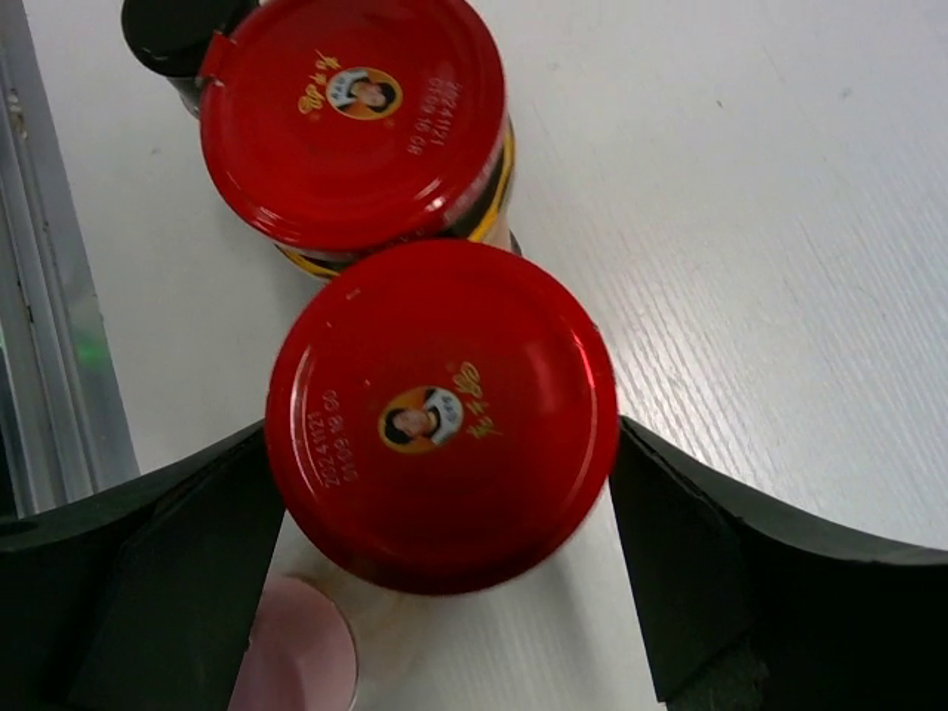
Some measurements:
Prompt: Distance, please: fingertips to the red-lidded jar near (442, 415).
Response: 1.8 in

